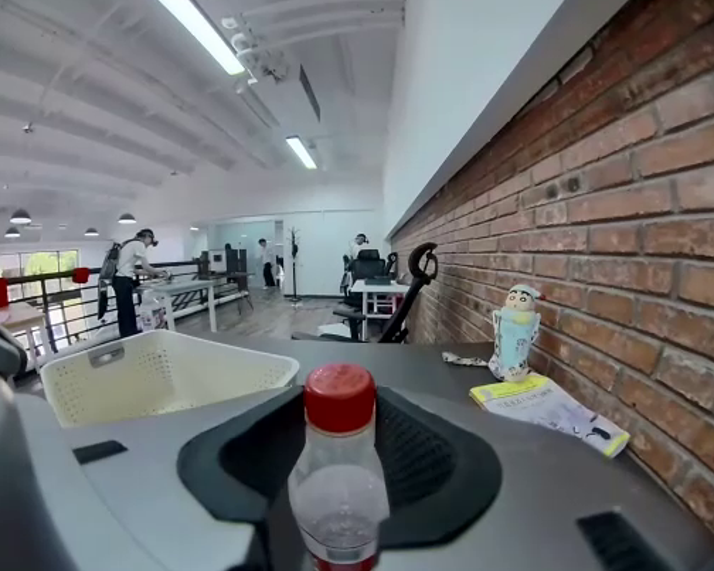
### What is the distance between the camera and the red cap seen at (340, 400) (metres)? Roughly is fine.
0.1 m.

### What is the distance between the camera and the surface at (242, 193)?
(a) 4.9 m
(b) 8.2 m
a

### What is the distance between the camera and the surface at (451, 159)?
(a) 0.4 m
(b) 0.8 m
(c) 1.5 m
b

